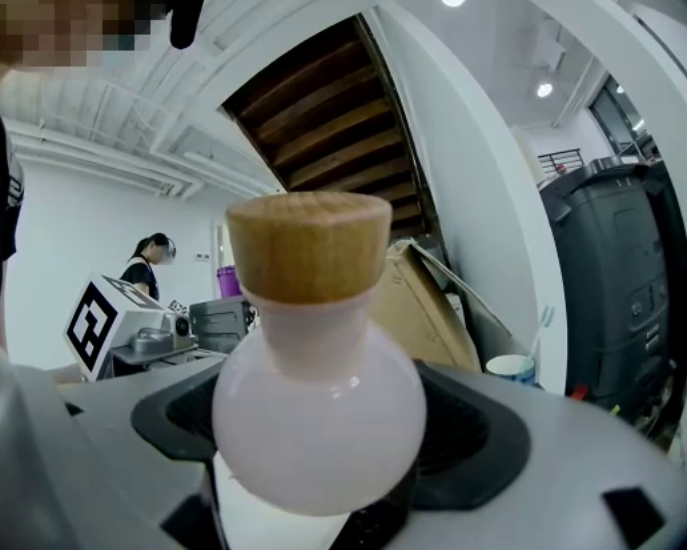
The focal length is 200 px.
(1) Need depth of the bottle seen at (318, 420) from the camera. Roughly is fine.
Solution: The camera is 6 centimeters from the bottle seen at (318, 420).
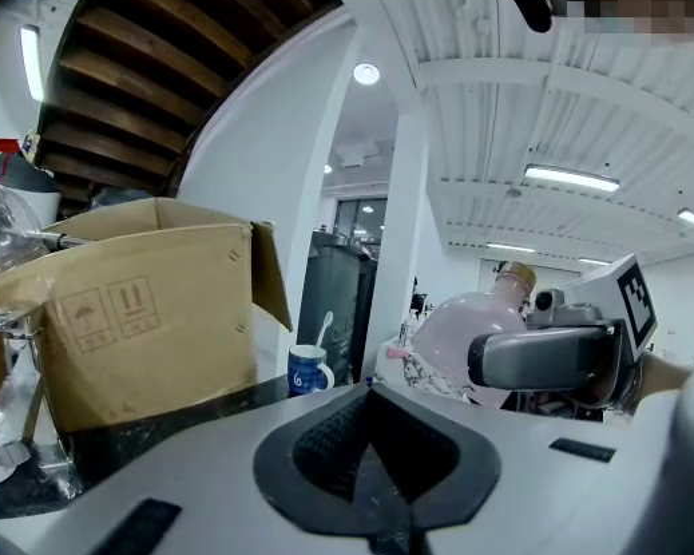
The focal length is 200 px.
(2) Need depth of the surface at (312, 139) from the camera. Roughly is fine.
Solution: The camera is 73 centimeters from the surface at (312, 139).
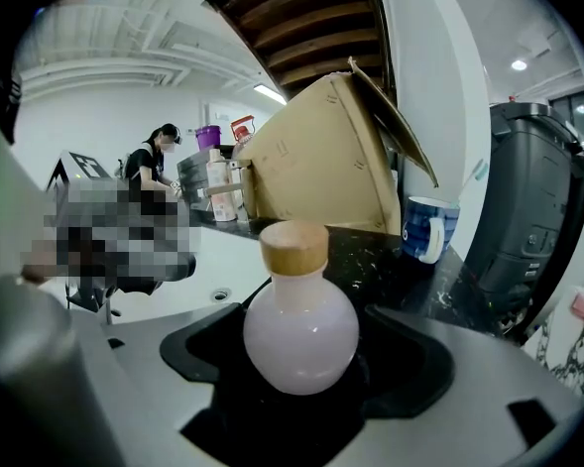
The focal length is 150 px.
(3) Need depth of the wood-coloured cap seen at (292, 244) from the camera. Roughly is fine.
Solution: The camera is 5 centimeters from the wood-coloured cap seen at (292, 244).
